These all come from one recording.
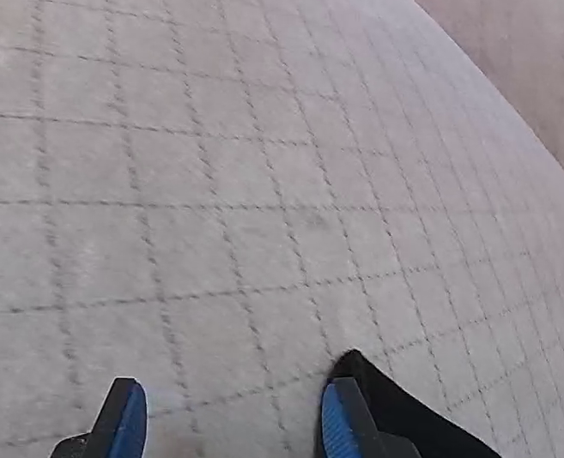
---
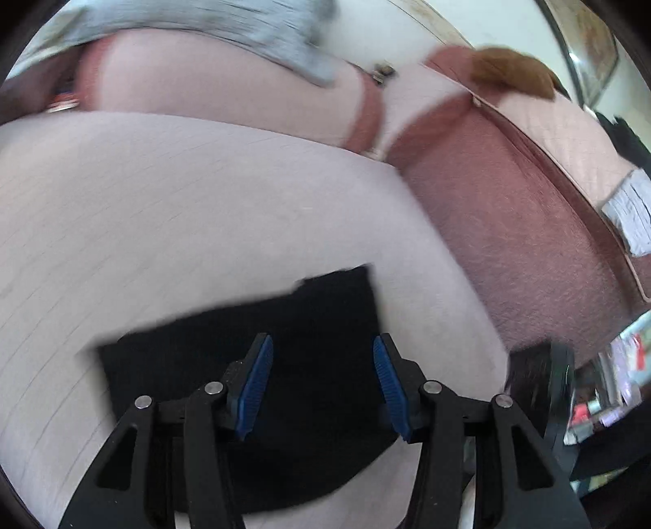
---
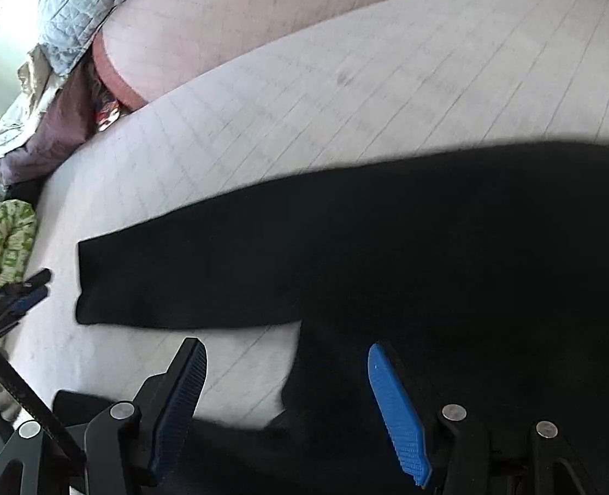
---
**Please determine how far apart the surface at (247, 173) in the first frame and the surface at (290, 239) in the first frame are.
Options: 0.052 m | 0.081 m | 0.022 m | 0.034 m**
0.034 m

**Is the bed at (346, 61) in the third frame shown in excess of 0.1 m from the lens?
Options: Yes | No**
Yes

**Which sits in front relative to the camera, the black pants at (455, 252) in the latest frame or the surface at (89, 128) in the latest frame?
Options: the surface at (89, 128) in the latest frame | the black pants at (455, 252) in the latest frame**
the black pants at (455, 252) in the latest frame

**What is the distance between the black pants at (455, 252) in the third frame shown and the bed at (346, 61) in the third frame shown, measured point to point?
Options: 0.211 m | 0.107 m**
0.211 m

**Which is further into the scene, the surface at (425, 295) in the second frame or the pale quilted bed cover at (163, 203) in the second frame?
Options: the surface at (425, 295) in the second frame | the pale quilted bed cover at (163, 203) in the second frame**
the surface at (425, 295) in the second frame

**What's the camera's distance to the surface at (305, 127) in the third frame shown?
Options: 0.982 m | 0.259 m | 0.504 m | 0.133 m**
0.259 m

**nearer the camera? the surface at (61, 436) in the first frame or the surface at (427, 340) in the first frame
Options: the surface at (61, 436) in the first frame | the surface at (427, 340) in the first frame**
the surface at (61, 436) in the first frame

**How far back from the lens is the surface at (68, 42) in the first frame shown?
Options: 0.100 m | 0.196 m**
0.196 m

